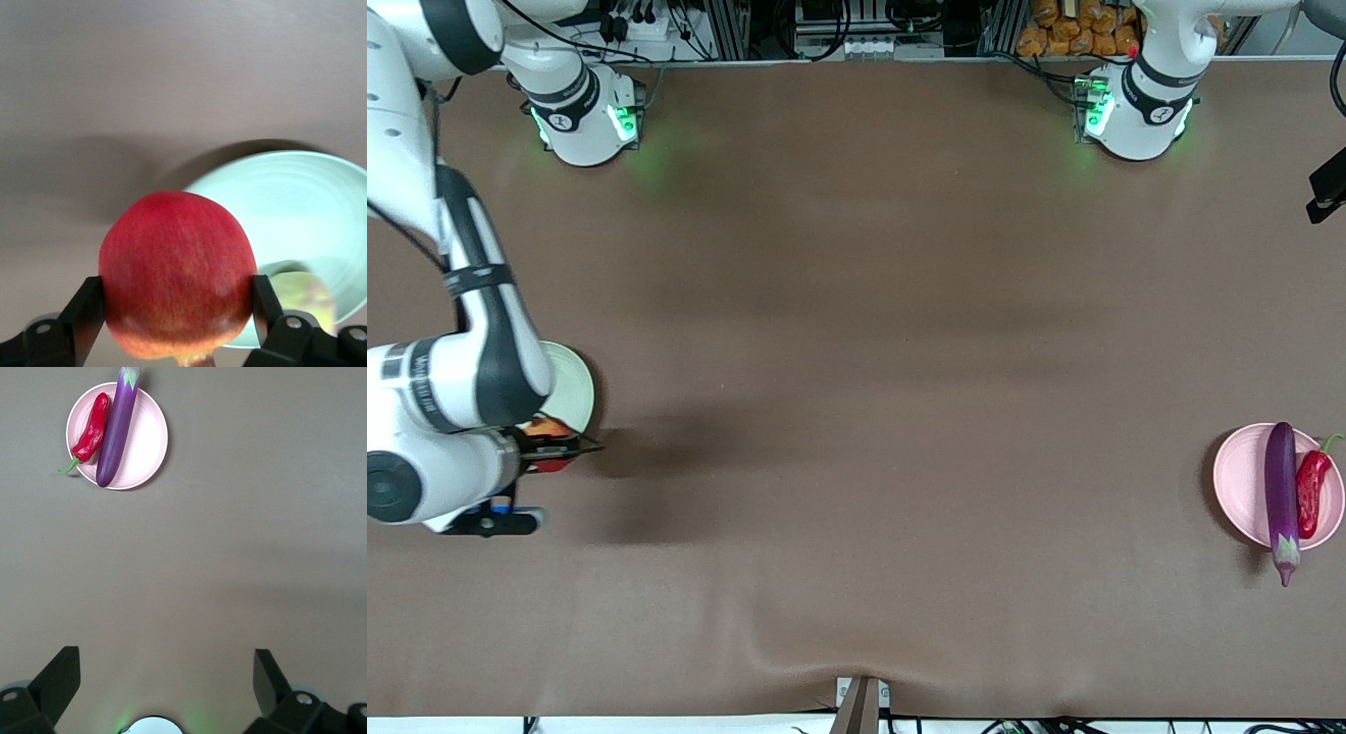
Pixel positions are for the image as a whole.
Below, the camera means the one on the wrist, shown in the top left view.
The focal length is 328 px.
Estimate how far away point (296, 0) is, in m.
0.208
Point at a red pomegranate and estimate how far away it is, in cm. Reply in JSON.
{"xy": [178, 272], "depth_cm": 12.6}
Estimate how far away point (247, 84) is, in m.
0.230
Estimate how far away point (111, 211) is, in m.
0.270
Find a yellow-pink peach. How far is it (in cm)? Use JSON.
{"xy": [307, 296], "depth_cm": 27.3}
